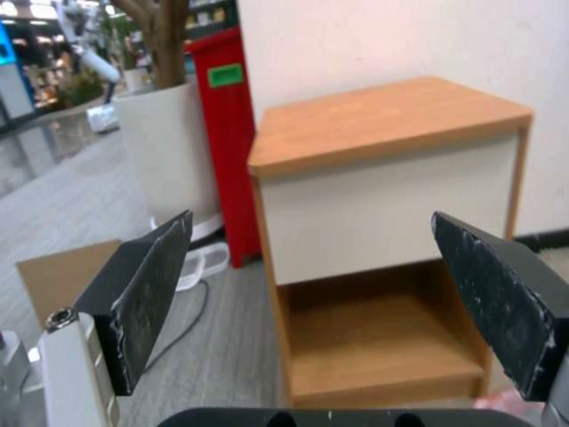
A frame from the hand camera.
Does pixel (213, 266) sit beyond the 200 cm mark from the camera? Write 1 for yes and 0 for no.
0
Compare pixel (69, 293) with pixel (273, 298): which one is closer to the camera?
Pixel (273, 298)
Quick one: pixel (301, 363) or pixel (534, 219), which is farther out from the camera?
Pixel (534, 219)
